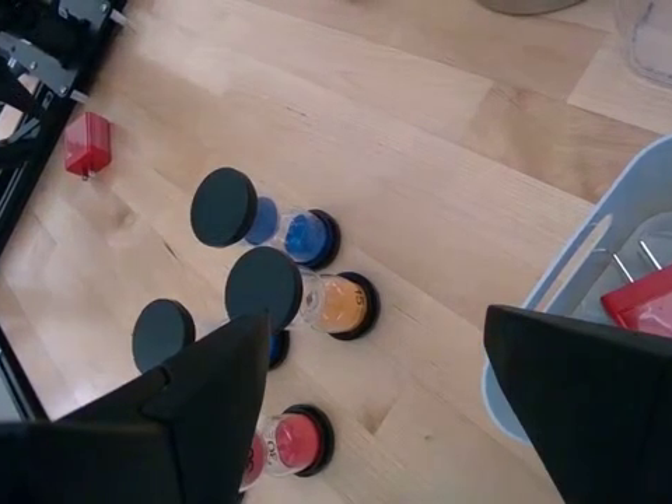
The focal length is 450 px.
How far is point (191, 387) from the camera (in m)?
0.066
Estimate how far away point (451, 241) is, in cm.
28.7
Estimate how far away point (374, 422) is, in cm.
28.9
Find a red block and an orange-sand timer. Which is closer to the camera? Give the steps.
Red block: at (86, 133), depth ≈ 49.1 cm
Orange-sand timer: at (332, 301), depth ≈ 27.3 cm
Comparison: 27.3 < 49.1
Closer to the camera: orange-sand timer
